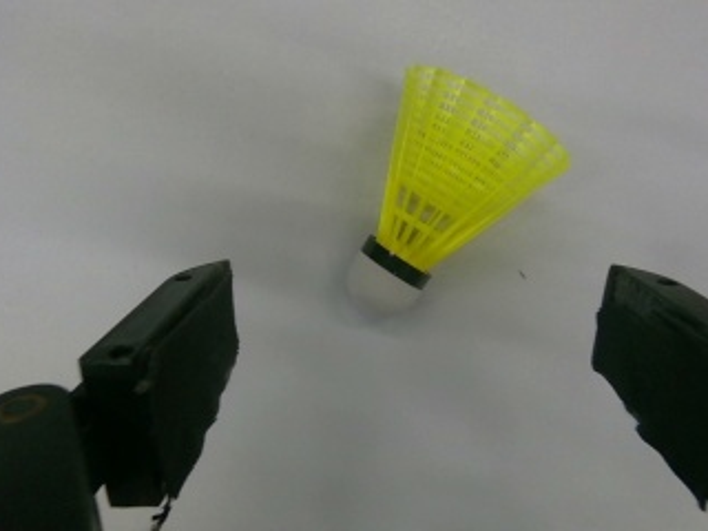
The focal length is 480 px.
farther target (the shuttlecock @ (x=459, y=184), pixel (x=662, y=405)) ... the shuttlecock @ (x=459, y=184)
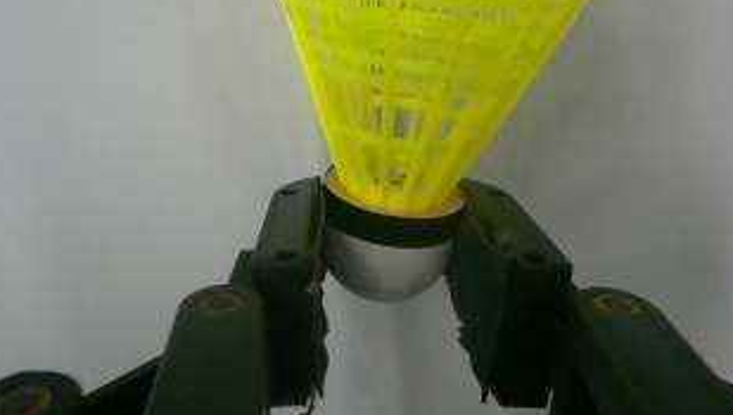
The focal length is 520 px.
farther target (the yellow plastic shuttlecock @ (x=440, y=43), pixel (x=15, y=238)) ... pixel (x=15, y=238)
